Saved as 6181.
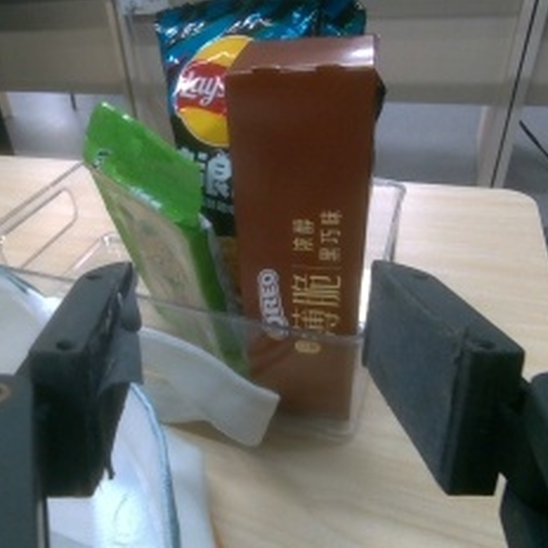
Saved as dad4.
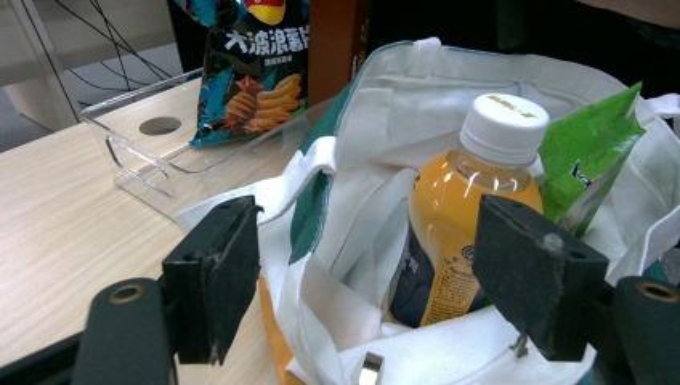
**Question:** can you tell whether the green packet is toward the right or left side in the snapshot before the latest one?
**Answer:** left

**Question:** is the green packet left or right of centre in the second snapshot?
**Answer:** right

